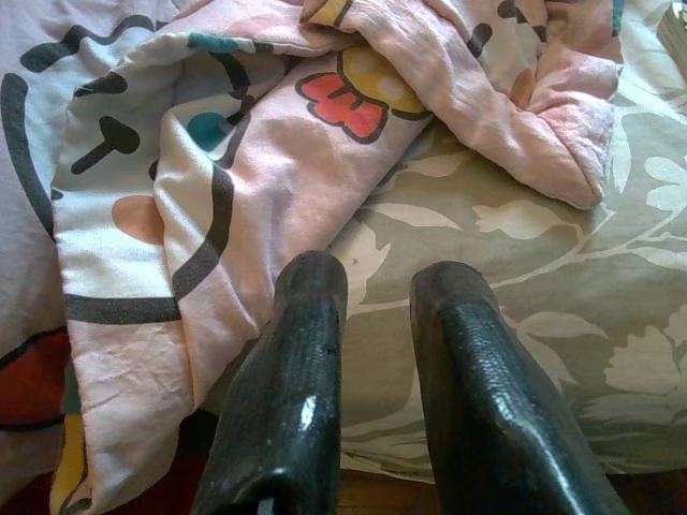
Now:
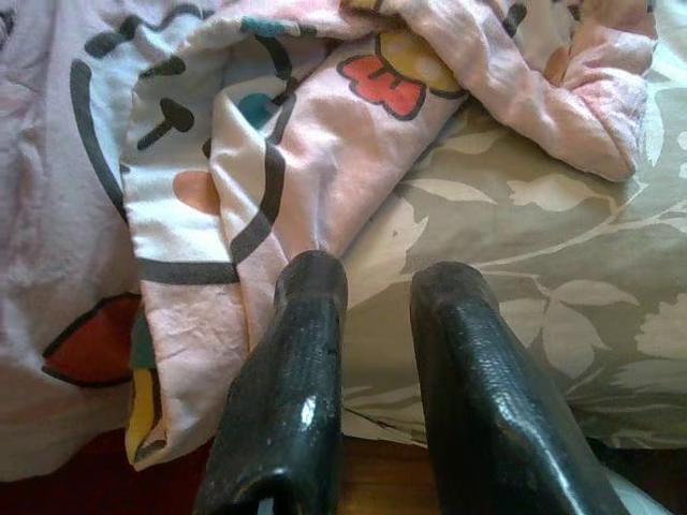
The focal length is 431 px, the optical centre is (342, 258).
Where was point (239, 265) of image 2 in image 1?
[181, 301]
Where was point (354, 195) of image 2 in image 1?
[311, 222]
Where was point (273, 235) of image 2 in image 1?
[220, 267]
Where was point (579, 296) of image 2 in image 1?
[546, 328]
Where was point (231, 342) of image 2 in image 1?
[171, 385]
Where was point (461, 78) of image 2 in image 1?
[424, 99]
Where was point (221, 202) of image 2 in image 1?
[165, 230]
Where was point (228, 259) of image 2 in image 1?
[169, 293]
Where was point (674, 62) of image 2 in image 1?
[640, 86]
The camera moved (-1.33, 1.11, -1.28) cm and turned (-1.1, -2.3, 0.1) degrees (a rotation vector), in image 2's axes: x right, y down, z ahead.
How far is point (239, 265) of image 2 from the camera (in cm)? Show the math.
In image 1: (181, 301)
Lens distortion: small
Corrected for the turn = (181, 301) rotated by (1.1, 2.3, -0.1) degrees = (201, 292)
Parallax in x = 201 − 239 = -38 px
Pixels from centre = 201 − 342 = -141 px
Depth = (focal length × move right − pixels from centre × move ahead) ÷ parallax = (431 × (-1.33) − (-141) × (-1.28)) ÷ (-38) = (-573.23 − 180.48) ÷ (-38) = -753.71 ÷ (-38) = 19.8 cm
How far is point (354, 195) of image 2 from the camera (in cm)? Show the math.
In image 1: (311, 222)
Lens distortion: small
Corrected for the turn = (311, 222) rotated by (1.1, 2.3, -0.1) degrees = (328, 214)
Parallax in x = 328 − 354 = -26 px
Pixels from centre = 328 − 342 = -14 px
Depth = (focal length × move right − pixels from centre × move ahead) ÷ parallax = (431 × (-1.33) − (-14) × (-1.28)) ÷ (-26) = (-573.23 − 17.92) ÷ (-26) = -591.15 ÷ (-26) = 22.7 cm
